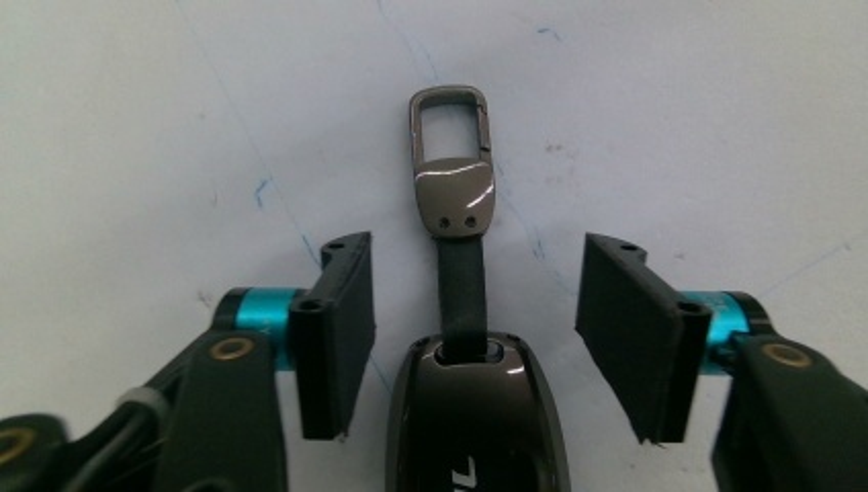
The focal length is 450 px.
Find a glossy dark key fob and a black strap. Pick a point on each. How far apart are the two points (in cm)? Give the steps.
Glossy dark key fob: pixel (473, 425), depth ~ 9.6 cm
Black strap: pixel (461, 314), depth ~ 10.6 cm
Difference across the image ~ 2.3 cm
Depth difference = 10.6 - 9.6 = 1.0 cm
Distance = sqrt(difference across the image**2 + depth difference**2) = sqrt(2.3**2 + 1.0**2) = 2.5 cm
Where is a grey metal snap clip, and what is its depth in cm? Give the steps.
Position in the image: (453, 179)
Edge pixels: (414, 165), (490, 158)
Apparent size = sqrt((490 - 414)**2 + (165 - 158)**2) = 76 px
Physical size ~ 2.0 cm
Depth = focal length * physical size / apparent size = 450 * 2.0 / 76 = 11.8 cm
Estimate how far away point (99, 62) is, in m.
0.133
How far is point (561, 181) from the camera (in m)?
0.122
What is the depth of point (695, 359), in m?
0.068
